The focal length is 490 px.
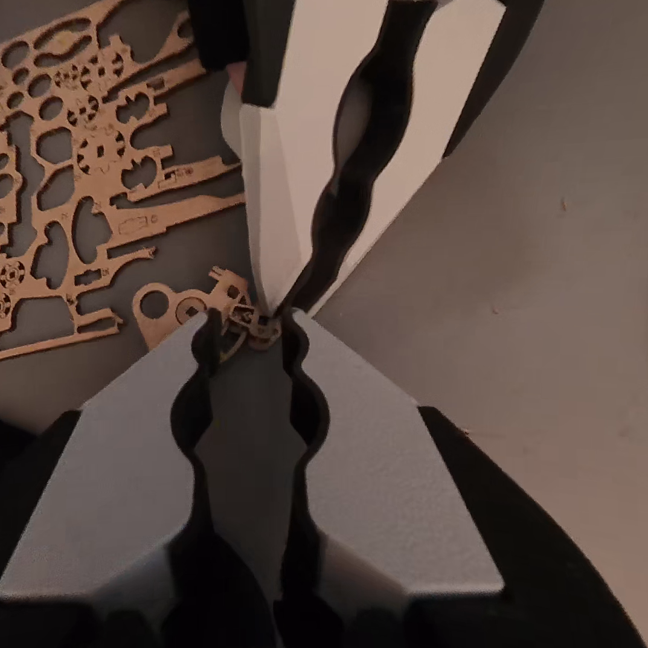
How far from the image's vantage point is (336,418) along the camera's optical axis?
3.65 inches

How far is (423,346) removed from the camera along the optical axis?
0.549ft

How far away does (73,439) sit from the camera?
0.265 feet

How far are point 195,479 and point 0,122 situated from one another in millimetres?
231

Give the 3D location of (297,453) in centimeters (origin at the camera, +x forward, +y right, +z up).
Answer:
(16.1, -1.0, -4.4)

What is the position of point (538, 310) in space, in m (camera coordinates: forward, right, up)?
(0.167, 0.066, 0.004)

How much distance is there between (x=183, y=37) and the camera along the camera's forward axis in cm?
21.6

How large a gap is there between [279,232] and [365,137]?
0.138ft

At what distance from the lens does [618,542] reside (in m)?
0.145

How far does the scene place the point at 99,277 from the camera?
0.626 ft

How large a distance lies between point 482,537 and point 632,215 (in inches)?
5.48

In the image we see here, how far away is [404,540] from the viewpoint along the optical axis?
0.231 ft

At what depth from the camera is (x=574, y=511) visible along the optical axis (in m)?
0.148

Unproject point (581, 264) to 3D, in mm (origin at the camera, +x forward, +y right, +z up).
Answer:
(169, 80, 18)

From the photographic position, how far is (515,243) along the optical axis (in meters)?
0.174
